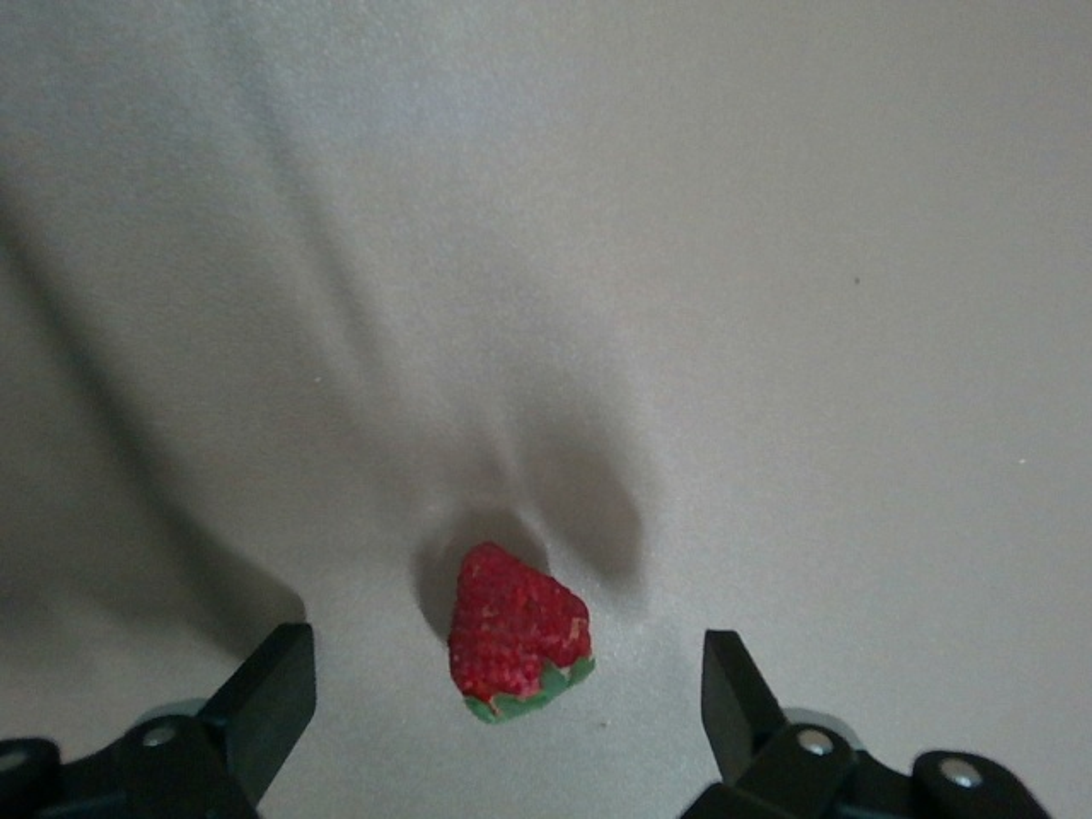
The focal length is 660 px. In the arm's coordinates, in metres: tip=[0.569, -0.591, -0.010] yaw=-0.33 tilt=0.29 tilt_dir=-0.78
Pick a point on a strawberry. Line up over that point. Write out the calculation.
Strawberry: at (519, 632)
Where the gripper would land: (509, 666)
Error right in the image ≈ -0.002 m
Error up in the image ≈ 0.026 m
Image right, in the arm's axes = (cos(yaw), sin(yaw)) = (cos(-0.33), sin(-0.33)) = (0.946, -0.324)
Image up, in the arm's axes = (-sin(yaw), cos(yaw)) = (0.324, 0.946)
Move = error right × image right + error up × image up = -0.002 × (0.946, -0.324) + 0.026 × (0.324, 0.946) = (0.007, 0.025) m
Goal = tip + move = (0.569, -0.591) + (0.007, 0.025) = (0.576, -0.566) m
Length of the move = √(0.007² + 0.025²) = 0.026 m
Already lined up (within 0.02 m)? 0.026 ≥ 0.02, so no
